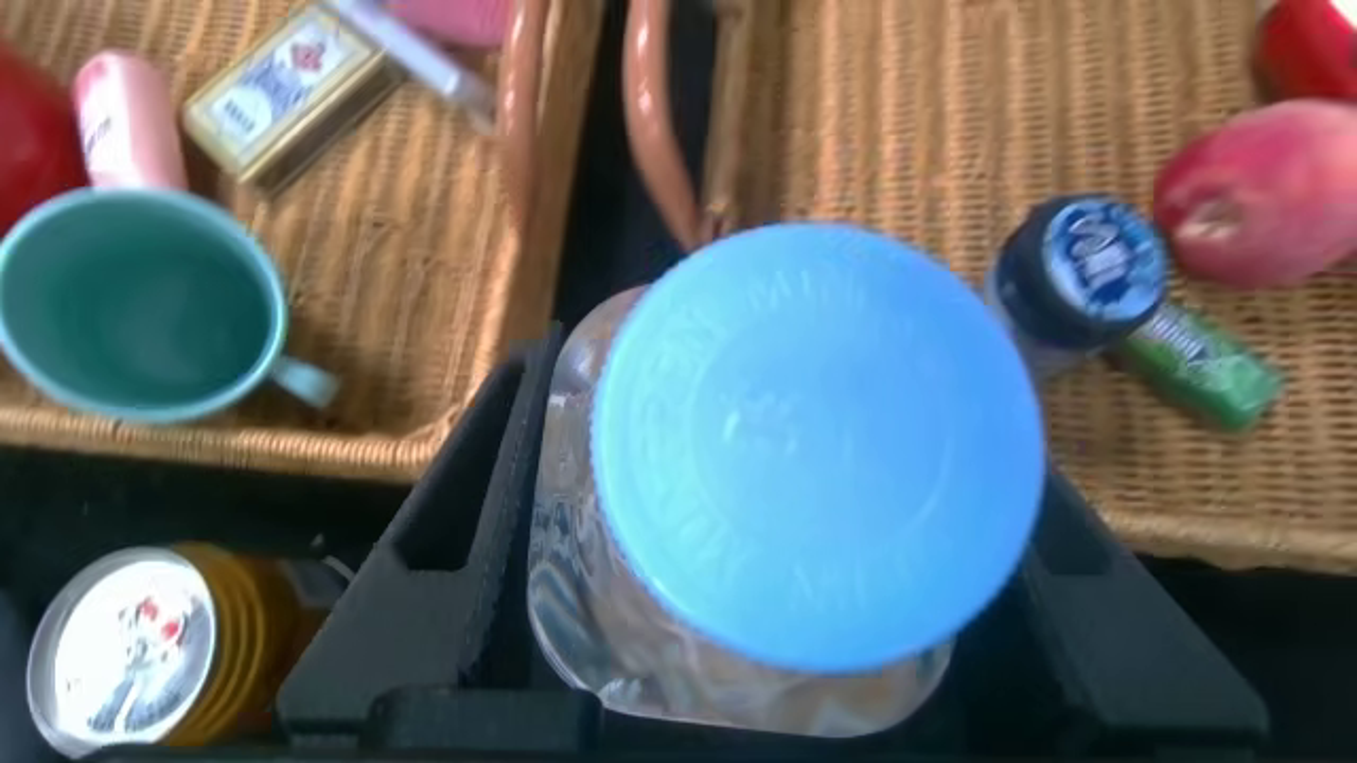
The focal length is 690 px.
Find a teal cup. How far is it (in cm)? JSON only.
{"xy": [143, 304], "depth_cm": 25.2}
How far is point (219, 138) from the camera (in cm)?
34.2
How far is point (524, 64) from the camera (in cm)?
21.9
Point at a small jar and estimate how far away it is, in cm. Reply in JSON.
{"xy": [1076, 282], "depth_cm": 21.6}
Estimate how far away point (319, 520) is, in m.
0.32
